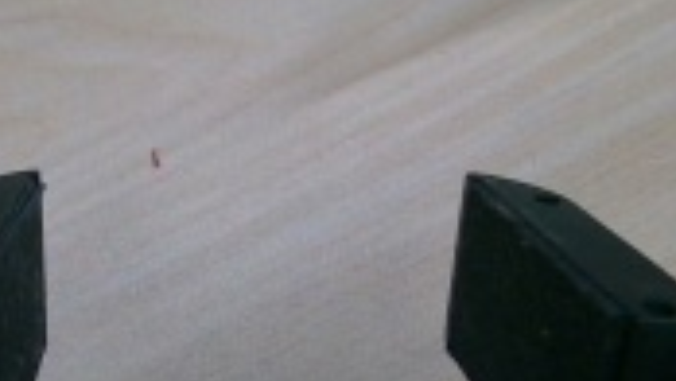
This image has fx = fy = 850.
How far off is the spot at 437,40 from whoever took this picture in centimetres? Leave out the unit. 17.1
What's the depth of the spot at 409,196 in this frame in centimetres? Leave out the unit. 15.1
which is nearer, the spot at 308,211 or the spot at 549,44 spot at 308,211
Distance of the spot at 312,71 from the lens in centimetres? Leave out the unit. 16.2
